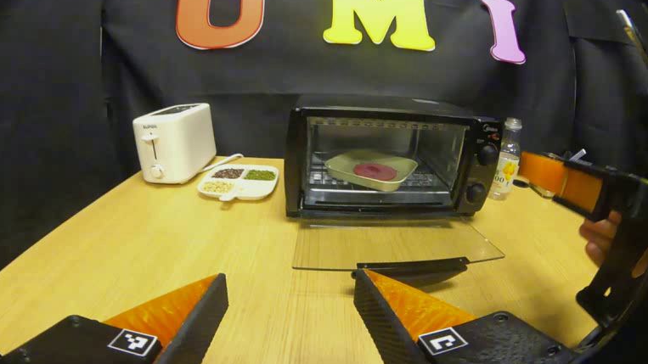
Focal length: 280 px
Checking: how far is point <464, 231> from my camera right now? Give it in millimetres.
It's about 396 mm away.
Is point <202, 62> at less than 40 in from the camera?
yep
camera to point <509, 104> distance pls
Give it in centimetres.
Roughly 71.8 cm.
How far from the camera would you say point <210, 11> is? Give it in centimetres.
About 57.1 cm.
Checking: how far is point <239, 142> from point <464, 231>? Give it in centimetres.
That's roughly 61.2 cm.
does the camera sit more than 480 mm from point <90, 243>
nope
